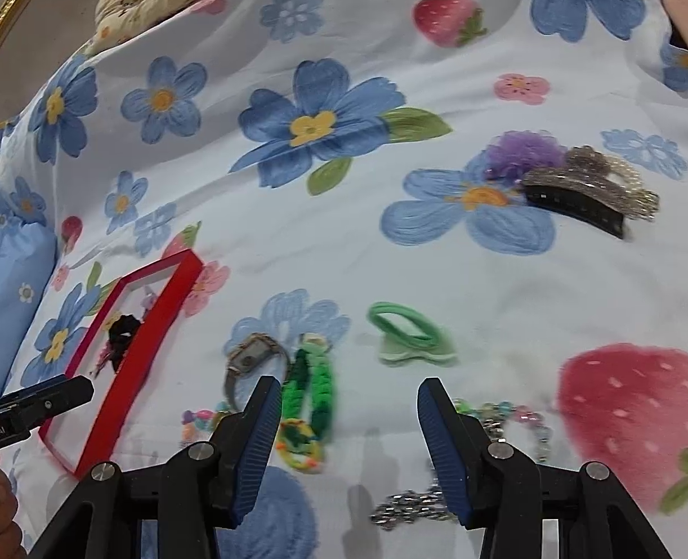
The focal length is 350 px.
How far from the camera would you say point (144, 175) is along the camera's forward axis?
58.7cm

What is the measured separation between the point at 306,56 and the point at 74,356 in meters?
0.587

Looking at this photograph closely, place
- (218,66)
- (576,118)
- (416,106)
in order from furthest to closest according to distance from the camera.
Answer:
(218,66), (416,106), (576,118)

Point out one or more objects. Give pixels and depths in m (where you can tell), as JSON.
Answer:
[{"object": "small colourful bead bracelet", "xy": [199, 421]}, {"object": "green hair tie", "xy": [410, 334]}, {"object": "green braided bracelet", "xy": [318, 385]}, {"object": "beaded chain", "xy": [503, 416]}, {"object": "watch", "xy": [249, 360], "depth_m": 0.253}, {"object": "purple pom-pom", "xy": [525, 151], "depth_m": 0.253}]

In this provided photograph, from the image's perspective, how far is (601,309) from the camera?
165 mm

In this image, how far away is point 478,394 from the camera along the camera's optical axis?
0.559ft

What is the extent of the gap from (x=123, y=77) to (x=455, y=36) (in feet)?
1.924

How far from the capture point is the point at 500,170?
0.277 metres

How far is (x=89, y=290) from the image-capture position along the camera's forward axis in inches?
21.12

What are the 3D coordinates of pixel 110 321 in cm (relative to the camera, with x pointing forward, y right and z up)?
(39.9, -32.3, -5.5)

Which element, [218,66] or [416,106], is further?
[218,66]

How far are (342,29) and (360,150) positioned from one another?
0.247m

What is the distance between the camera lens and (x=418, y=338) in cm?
19.8

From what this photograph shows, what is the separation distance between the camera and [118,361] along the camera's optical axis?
321 mm

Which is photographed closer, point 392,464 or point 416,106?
point 392,464

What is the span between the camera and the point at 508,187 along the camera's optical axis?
0.278 meters

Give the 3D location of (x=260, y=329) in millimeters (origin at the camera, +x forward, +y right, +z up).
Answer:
(276, -68, -40)

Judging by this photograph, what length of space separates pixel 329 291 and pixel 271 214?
16.3 cm
